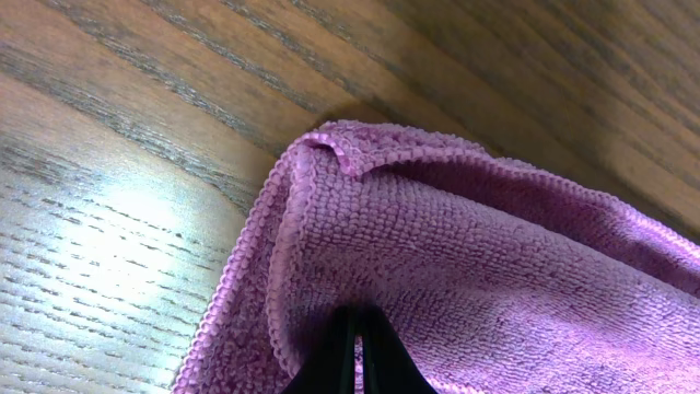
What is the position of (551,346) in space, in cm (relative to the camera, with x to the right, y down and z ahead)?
(5.9, 4.4, 10.4)

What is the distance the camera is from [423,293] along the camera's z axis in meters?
0.090

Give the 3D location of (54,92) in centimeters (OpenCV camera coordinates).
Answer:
(-6.8, -2.4, 8.0)

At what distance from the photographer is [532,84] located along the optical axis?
100mm

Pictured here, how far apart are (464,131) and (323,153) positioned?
0.043 meters

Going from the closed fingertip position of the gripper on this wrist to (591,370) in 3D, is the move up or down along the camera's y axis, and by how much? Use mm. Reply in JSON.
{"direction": "down", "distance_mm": 21}

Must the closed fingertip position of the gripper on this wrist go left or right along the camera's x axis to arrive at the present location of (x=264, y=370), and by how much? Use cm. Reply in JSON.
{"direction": "left", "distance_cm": 2.1}

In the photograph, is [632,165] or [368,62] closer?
[368,62]

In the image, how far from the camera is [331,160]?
8.0cm

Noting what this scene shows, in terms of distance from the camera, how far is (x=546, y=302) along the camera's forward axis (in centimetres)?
9.5

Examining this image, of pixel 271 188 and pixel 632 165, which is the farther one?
pixel 632 165

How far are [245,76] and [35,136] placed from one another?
0.050 metres

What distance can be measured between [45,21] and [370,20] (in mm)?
73

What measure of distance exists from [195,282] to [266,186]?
0.035 metres

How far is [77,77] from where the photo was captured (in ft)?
0.262

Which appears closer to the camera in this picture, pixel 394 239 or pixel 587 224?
pixel 394 239

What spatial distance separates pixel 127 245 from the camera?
0.090m

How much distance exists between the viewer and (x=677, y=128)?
112mm

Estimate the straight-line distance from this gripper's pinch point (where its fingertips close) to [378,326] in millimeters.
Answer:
19

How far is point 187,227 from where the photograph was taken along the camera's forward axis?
92 mm

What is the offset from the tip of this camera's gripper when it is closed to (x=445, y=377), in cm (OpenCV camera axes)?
(2.8, 1.8, 0.7)

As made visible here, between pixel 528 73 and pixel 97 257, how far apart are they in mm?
125

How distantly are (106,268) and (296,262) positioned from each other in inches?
2.05

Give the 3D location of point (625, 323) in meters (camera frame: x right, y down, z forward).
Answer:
(0.078, 0.036, 0.100)

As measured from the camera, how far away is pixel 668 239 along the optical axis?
0.353ft
